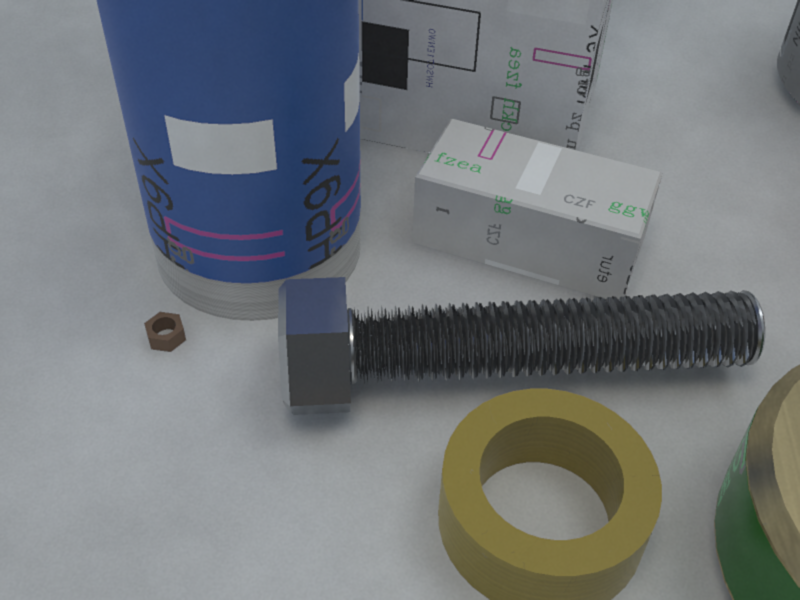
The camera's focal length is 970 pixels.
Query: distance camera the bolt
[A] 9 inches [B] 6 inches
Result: [A] 9 inches
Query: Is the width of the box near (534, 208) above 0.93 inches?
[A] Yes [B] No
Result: [A] Yes
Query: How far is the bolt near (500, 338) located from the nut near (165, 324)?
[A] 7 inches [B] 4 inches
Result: [B] 4 inches
